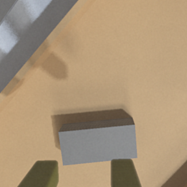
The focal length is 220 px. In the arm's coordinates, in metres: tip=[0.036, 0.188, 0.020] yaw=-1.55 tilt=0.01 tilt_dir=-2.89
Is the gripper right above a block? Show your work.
Block: pixel (98, 141)
Where the gripper would land: (94, 116)
Error right in the image ≈ 0.003 m
Error up in the image ≈ -0.013 m
Image right, in the arm's axes = (cos(yaw), sin(yaw)) = (cos(-1.55), sin(-1.55)) = (0.021, -1.000)
Image up, in the arm's axes = (-sin(yaw), cos(yaw)) = (1.000, 0.021)
Move = error right × image right + error up × image up = 0.003 × (0.021, -1.000) + (-0.013) × (1.000, 0.021) = (-0.013, -0.003) m
Target = tip + move = (0.036, 0.188) + (-0.013, -0.003) = (0.023, 0.185) m
Distance to move = √((-0.013)² + (-0.003)²) = 0.013 m
Lined up (within 0.02 m)? 0.013 < 0.02, so yes
